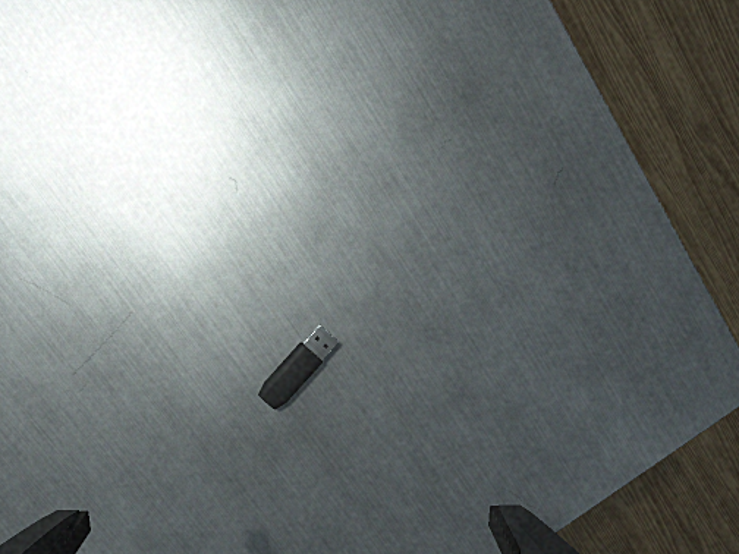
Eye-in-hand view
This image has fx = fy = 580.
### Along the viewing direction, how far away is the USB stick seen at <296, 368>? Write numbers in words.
Two hundred sixty-nine millimetres.

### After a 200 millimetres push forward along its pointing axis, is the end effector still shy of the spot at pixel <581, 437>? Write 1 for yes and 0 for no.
0

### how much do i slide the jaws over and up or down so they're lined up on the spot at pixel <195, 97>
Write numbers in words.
Left forty-seven millimetres, up one hundred twenty-two millimetres.

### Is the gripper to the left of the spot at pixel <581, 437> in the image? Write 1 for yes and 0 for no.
1

